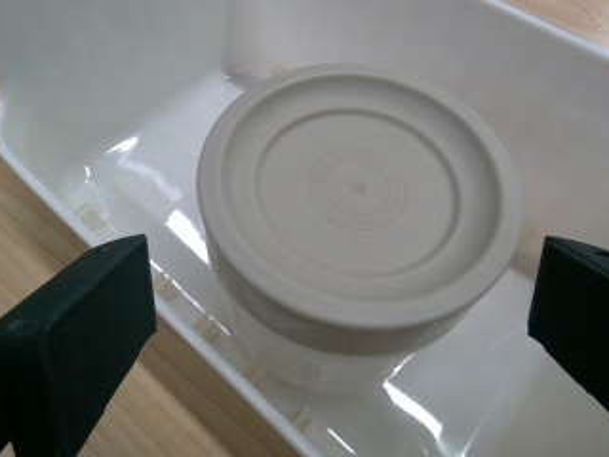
Input: Which one is less deep in the scene, point [297, 419] or point [157, 238]?
Output: point [297, 419]
Input: Range to point [61, 408]?
Output: around 0.061 m
Input: Of the two, point [139, 258] and point [377, 46], which is closest to the camera?
Output: point [139, 258]
Input: Determine whether point [507, 71] is positioned at a distance of less than 0.098 m from the camera.
Output: no
Input: Point [267, 277] is how far from the camera?
Output: around 0.085 m
Input: How far would I have to move to get from point [139, 258] to point [61, 408] in a straight line?
Output: around 0.030 m
